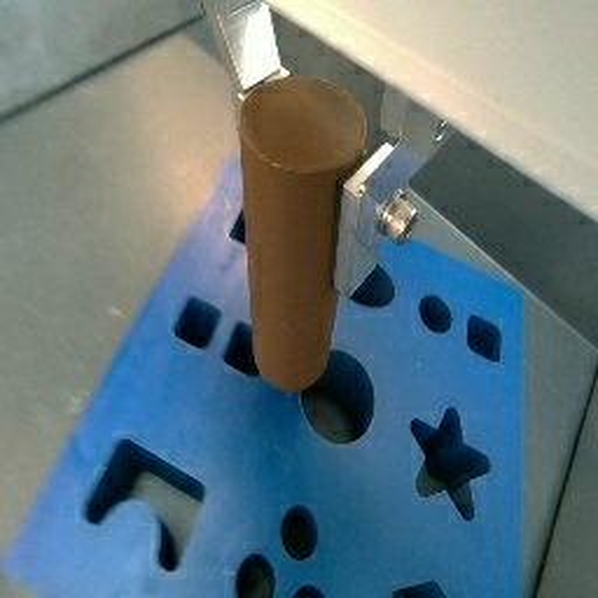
1. Say the depth of the point at (564, 391). Use a full sentence.
By my estimate, the point at (564, 391) is 0.283 meters from the camera.
2. Say the depth of the point at (349, 522). Use a full sentence.
By my estimate, the point at (349, 522) is 0.180 meters from the camera.
3. Say the depth of the point at (477, 279). Use a full sentence.
By my estimate, the point at (477, 279) is 0.256 meters from the camera.
4. Say the depth of the point at (395, 45). Use a full sentence.
By my estimate, the point at (395, 45) is 0.078 meters from the camera.
